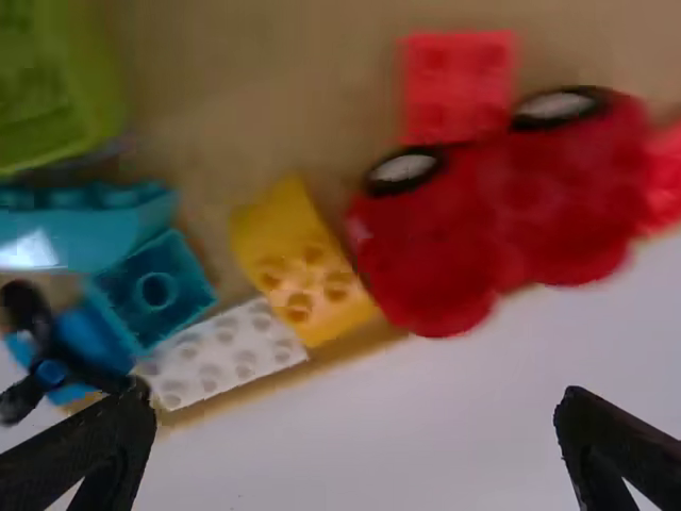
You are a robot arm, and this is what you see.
Along the optical axis, the spot at (245,339) is offset behind the spot at (547,257) by 3.6 centimeters.
The distance separating the spot at (85,226) and the yellow block at (301,261) is roughly 6.8 centimeters.
As the crow flies, the spot at (547,257) to the spot at (318,18) is 11.0 centimeters.
In camera coordinates, the yellow block at (301,261) has a depth of 14.7 centimeters.
The camera is separated from the spot at (529,111) by 13.4 centimeters.
